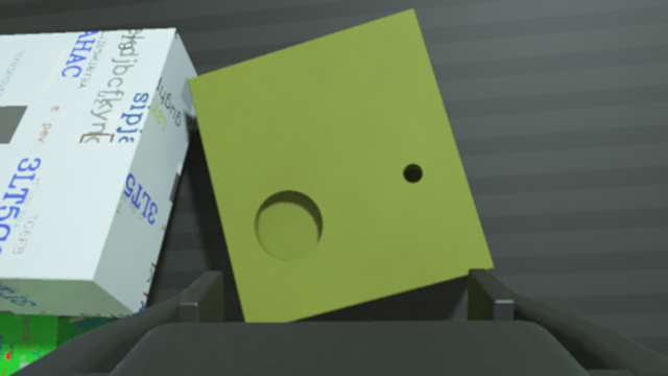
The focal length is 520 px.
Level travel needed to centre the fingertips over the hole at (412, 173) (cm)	5.4
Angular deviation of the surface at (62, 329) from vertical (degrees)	2
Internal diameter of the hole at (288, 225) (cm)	3.2
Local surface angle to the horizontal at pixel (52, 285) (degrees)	64
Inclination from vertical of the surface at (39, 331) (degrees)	90
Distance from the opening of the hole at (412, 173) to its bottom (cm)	1.6
